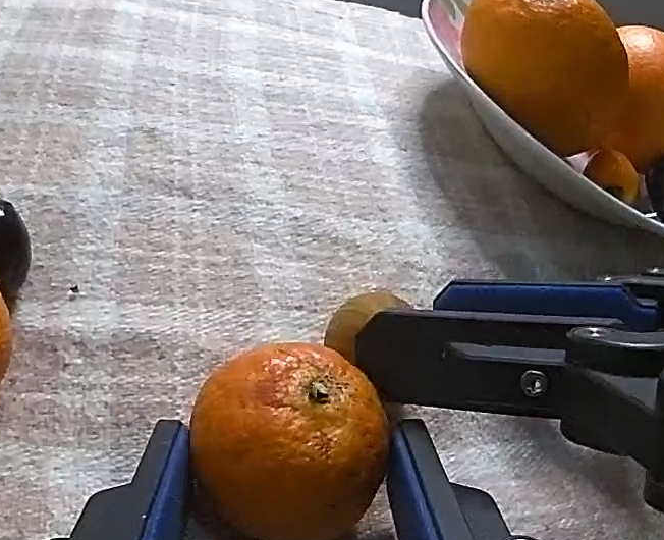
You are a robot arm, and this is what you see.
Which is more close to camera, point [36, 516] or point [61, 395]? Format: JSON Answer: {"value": "point [36, 516]"}
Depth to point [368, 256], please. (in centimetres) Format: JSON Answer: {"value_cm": 18.6}
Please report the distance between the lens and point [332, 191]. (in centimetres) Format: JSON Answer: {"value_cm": 20.1}
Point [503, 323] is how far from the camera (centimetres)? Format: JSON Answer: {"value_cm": 11.9}
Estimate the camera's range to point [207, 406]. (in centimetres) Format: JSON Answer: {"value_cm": 11.1}
